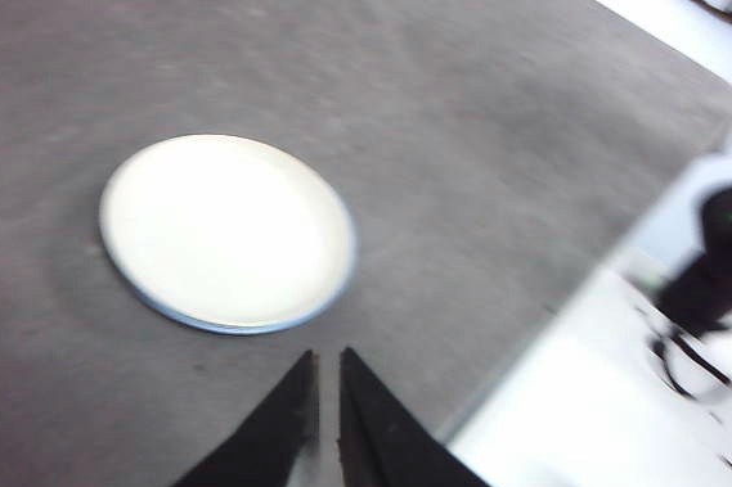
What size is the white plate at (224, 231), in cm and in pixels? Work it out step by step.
Physical span: about 22.4 cm
Edge pixels: (100, 202), (352, 265)
Apparent span = sqrt((352 - 100)^2 + (265 - 202)^2) = 260 px
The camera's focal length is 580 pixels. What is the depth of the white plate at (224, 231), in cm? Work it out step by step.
Distance from the camera = focal length * physical span / apparent span = 580 * 22.4 / 260 = 50.0 cm
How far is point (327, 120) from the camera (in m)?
0.65
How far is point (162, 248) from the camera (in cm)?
48.7
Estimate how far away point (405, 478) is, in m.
0.07
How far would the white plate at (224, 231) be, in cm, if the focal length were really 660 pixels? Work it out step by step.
Distance from the camera = focal length * physical span / apparent span = 660 * 22.4 / 260 = 56.9 cm
